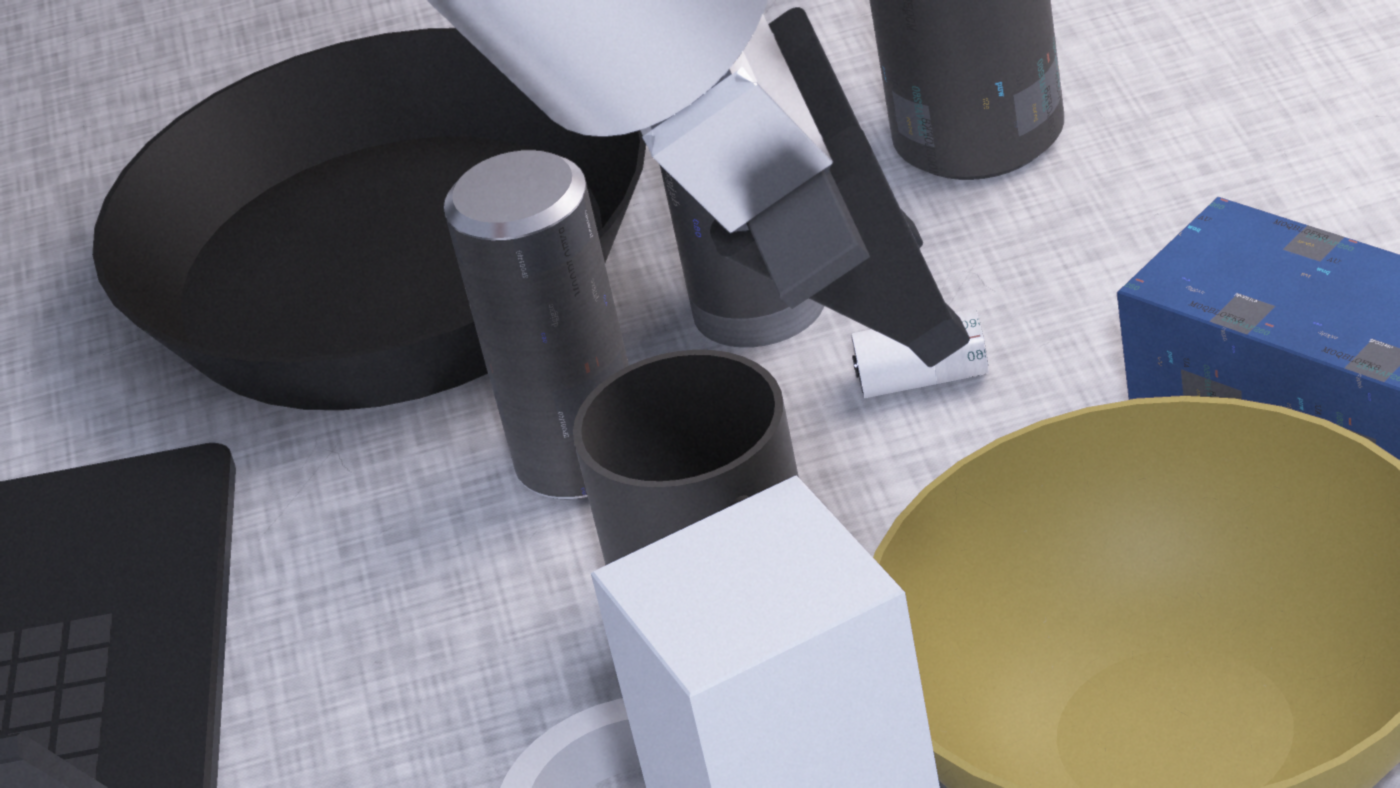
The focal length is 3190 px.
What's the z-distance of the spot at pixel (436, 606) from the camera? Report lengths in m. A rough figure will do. 1.2
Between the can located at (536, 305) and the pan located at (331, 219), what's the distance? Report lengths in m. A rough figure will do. 0.3
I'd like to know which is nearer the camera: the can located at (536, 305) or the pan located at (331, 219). can
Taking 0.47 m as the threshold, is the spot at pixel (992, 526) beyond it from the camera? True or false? true
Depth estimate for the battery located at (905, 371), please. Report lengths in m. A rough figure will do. 1.2
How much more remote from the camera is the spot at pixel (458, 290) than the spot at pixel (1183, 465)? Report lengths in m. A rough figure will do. 0.2
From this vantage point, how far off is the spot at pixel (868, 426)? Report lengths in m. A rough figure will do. 1.2
